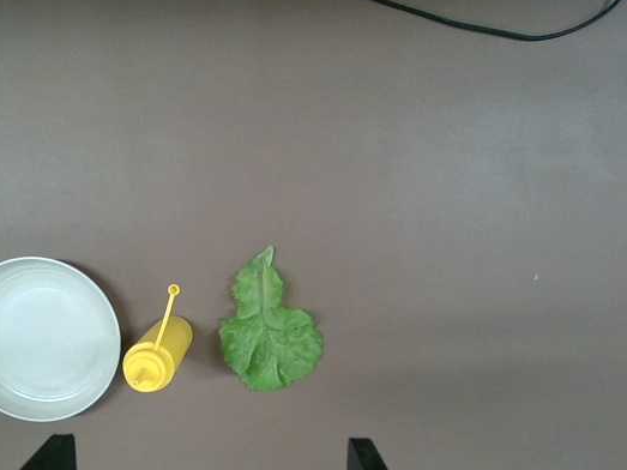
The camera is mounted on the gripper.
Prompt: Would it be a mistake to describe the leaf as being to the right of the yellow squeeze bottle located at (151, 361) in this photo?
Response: No

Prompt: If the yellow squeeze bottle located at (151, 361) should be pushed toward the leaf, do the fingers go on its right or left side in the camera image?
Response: Left

